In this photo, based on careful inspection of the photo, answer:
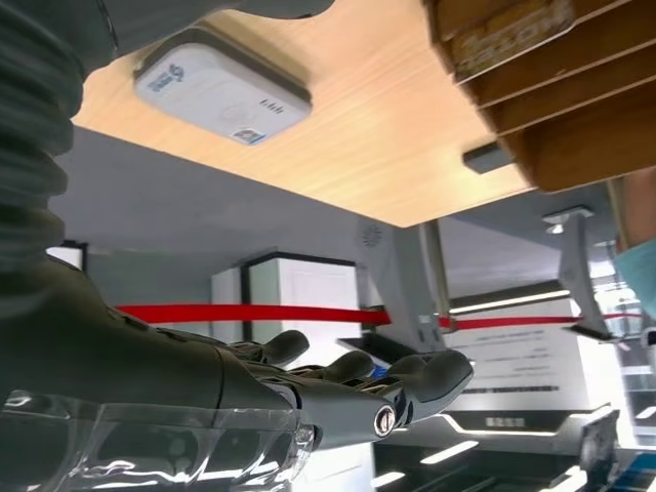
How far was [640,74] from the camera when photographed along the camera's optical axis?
227mm

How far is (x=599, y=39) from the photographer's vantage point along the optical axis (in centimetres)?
22.2

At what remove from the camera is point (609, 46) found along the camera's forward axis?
0.22 metres

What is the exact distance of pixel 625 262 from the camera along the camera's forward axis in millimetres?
872

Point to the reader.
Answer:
(223, 84)

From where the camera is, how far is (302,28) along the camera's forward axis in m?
0.33

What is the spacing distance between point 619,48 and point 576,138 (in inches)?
3.29

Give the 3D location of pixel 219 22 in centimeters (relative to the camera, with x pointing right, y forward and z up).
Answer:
(-7.6, 32.0, 15.9)

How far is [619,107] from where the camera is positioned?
27.8 centimetres

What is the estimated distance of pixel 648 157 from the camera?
0.26m

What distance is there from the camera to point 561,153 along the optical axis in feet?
0.97

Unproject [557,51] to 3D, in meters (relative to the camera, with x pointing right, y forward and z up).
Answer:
(0.126, 0.235, 0.107)
